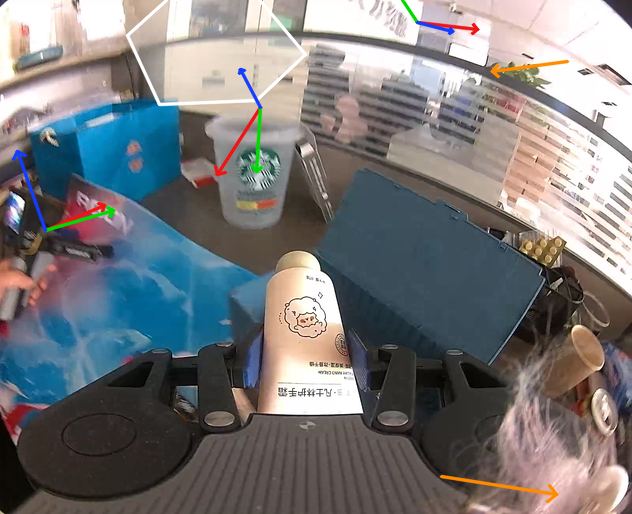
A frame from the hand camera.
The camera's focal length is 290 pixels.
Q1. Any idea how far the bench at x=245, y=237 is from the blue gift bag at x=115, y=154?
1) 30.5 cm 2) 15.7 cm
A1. 1

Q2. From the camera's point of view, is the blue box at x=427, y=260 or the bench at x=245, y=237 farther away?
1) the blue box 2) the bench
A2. 2

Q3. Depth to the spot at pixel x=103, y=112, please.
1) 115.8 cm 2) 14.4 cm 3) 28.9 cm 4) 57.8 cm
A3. 4

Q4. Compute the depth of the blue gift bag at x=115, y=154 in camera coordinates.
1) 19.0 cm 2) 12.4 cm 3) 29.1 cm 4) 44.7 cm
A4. 4

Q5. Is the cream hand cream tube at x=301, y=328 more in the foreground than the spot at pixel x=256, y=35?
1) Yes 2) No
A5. 1

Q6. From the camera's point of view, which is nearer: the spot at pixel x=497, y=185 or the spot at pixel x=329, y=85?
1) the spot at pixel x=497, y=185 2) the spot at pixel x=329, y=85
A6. 1

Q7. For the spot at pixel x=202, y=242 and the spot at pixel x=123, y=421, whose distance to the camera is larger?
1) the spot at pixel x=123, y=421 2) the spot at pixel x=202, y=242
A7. 2

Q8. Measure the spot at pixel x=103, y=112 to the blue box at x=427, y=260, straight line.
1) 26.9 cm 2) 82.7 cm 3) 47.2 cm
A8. 2

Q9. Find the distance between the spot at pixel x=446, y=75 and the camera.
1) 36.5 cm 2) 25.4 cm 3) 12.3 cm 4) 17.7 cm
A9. 1

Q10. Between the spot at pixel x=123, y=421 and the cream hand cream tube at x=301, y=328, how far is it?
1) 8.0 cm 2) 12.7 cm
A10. 1

